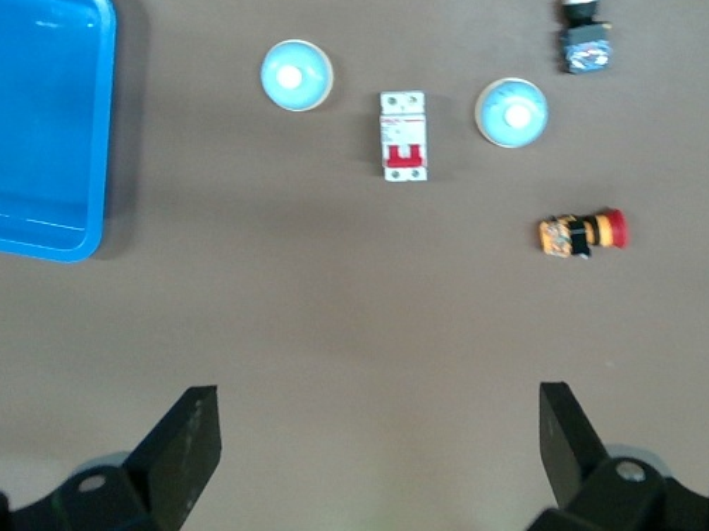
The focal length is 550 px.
Vertical misalignment, gripper frame, to the white circuit breaker at x=403, y=121: how much and which way (m)?
0.086 up

if the hand moves 0.6 m straight ahead, does it still fall short of the white circuit breaker at x=403, y=121
(Y/N)
N

